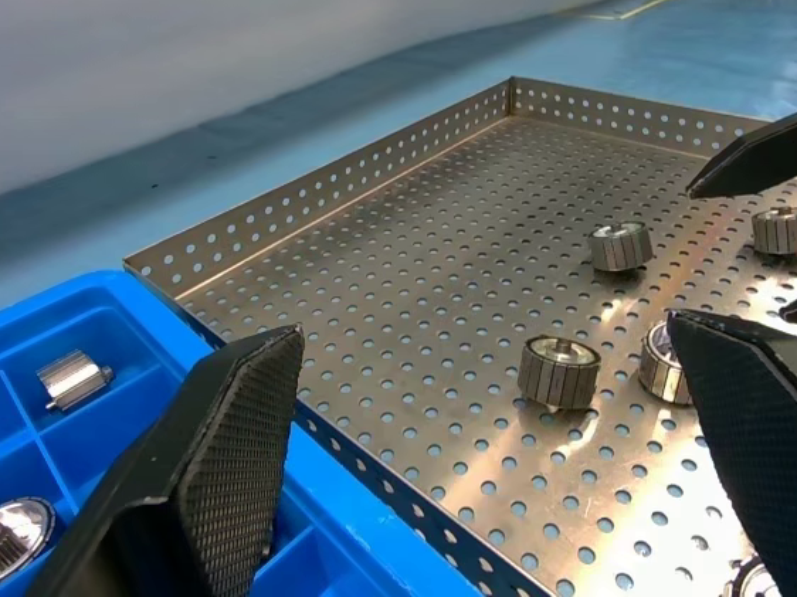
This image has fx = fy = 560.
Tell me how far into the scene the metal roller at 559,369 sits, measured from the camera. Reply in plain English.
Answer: The depth of the metal roller at 559,369 is 257 millimeters.
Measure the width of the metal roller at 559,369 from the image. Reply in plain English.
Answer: The width across the metal roller at 559,369 works out to 35 millimeters.
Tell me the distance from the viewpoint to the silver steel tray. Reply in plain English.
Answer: The camera sees the silver steel tray at a depth of 376 millimeters.
